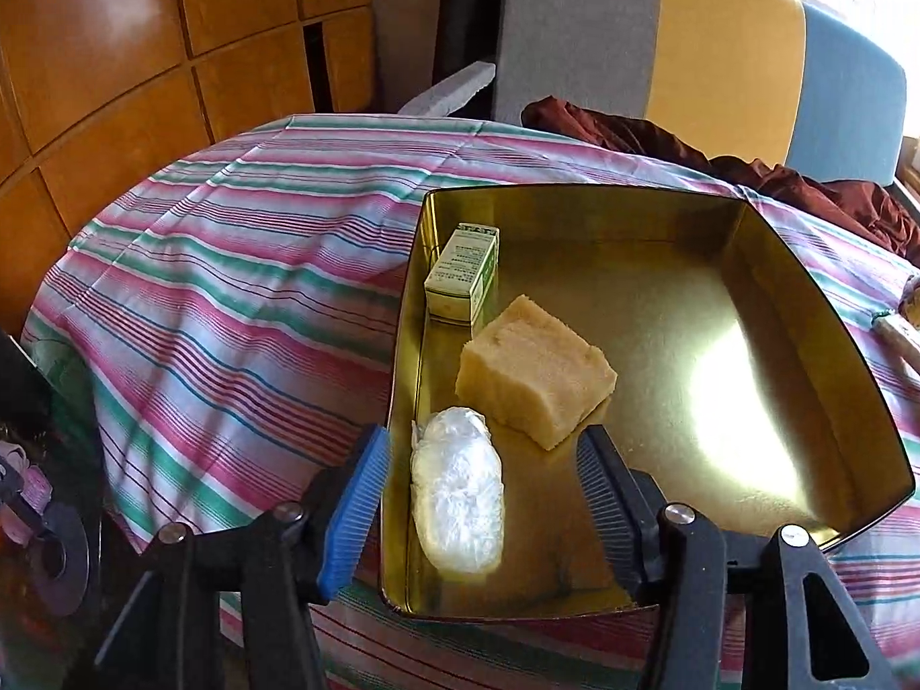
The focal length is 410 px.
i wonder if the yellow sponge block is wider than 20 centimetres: No.
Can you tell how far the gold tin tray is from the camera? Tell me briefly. Roughly 22 centimetres.
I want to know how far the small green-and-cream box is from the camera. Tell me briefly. Close to 26 centimetres.
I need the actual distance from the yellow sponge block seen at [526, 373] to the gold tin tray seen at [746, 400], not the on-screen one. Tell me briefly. Best guess: 15 centimetres.
